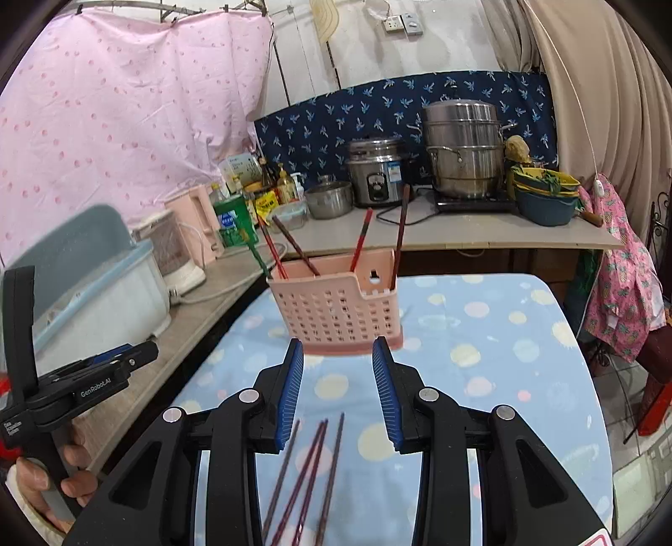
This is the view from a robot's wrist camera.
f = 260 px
The rice cooker at (378, 172) — depth?
approx. 33.5 inches
Which is closest to the camera between the steamer pot at (466, 147) and the surface at (359, 121)?
the steamer pot at (466, 147)
Tell which is farther away: the pink perforated utensil holder at (336, 311) or the surface at (350, 426).
the pink perforated utensil holder at (336, 311)
Report the point-to-point distance between the steamer pot at (466, 147) and the blue dotted tablecloth at (482, 336).
approx. 22.4 inches
how far away is the blue dotted tablecloth at (482, 336) from the camera in this shot
approx. 14.4 inches
